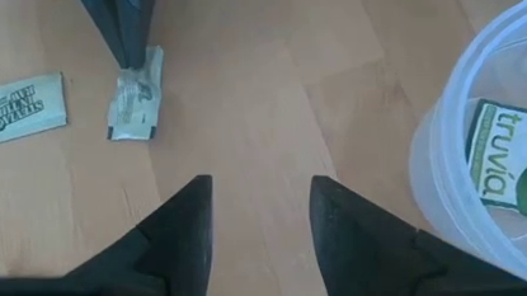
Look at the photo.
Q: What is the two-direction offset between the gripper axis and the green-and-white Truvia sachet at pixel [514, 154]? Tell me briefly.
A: Move 13.4 centimetres right and 2.4 centimetres down.
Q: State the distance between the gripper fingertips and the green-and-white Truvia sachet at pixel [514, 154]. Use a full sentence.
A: From the fingertips, the distance to the green-and-white Truvia sachet at pixel [514, 154] comes to 16.1 centimetres.
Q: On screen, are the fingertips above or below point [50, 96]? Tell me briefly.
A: In the photo, the fingertips are below point [50, 96].
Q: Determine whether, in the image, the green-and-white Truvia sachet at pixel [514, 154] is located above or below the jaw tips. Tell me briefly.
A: In the image, the green-and-white Truvia sachet at pixel [514, 154] is above the jaw tips.
